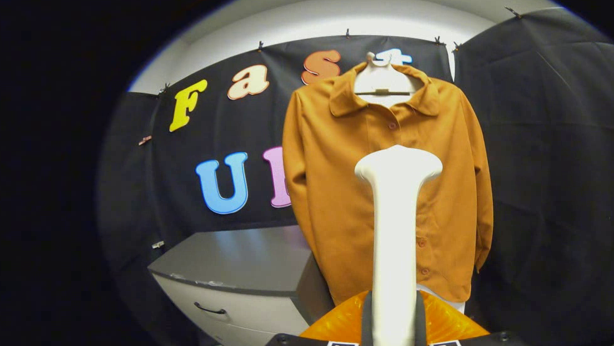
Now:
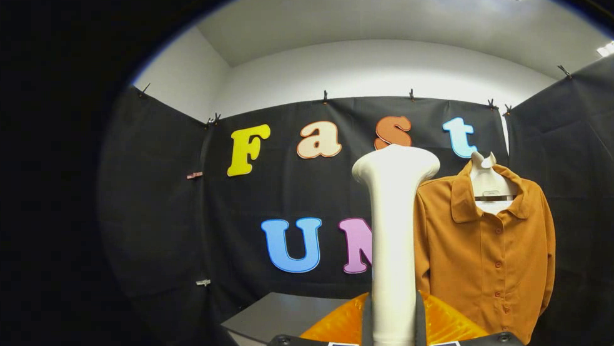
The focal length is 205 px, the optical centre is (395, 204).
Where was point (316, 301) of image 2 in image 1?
[226, 232]
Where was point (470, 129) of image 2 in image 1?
[408, 59]
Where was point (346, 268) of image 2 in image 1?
[273, 202]
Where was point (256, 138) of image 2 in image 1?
[194, 93]
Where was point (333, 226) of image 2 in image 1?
[258, 158]
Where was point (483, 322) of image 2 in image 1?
hidden
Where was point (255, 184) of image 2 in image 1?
[190, 132]
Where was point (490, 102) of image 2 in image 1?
[436, 39]
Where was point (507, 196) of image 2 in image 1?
[410, 92]
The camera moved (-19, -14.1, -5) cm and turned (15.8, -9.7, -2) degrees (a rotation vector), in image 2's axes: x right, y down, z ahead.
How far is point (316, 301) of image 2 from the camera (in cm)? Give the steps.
In image 1: (226, 232)
Lens distortion: too large to triangulate
Depth by eye ≈ 55.5 cm
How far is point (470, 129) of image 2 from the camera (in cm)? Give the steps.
In image 1: (408, 59)
Lens distortion: too large to triangulate
Depth by eye ≈ 113.5 cm
